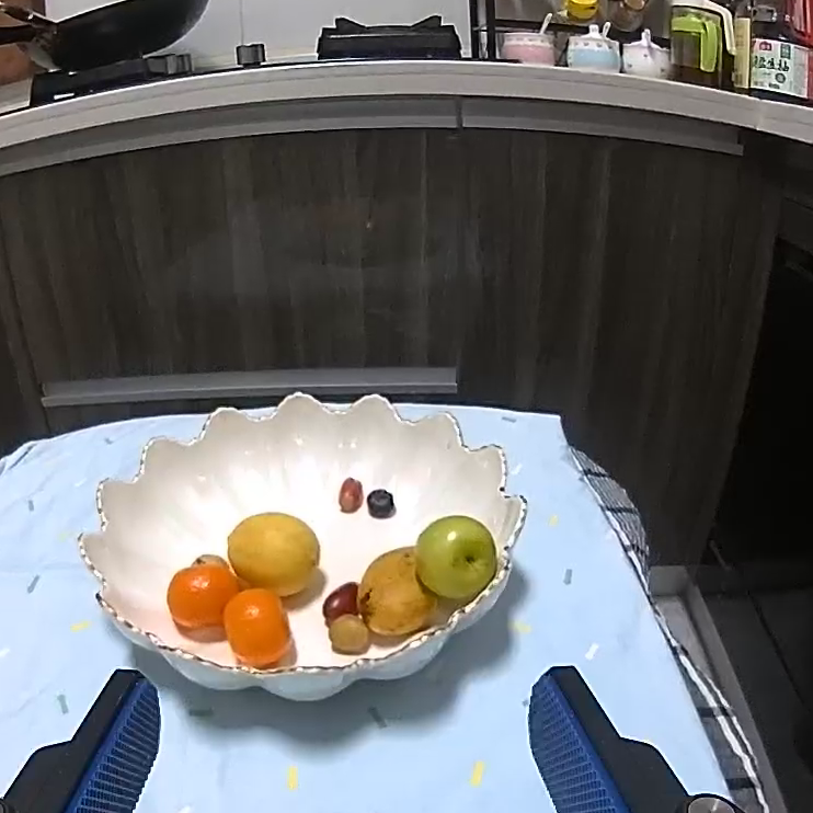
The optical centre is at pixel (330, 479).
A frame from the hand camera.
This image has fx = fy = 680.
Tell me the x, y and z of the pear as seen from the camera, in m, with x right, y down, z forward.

(0.033, 0.053, 0.385)

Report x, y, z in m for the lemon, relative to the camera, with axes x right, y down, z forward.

(-0.041, 0.033, 0.409)

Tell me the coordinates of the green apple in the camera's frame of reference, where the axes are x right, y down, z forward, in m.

(0.063, 0.031, 0.370)

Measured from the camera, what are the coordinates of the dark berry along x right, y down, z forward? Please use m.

(0.031, 0.002, 0.501)

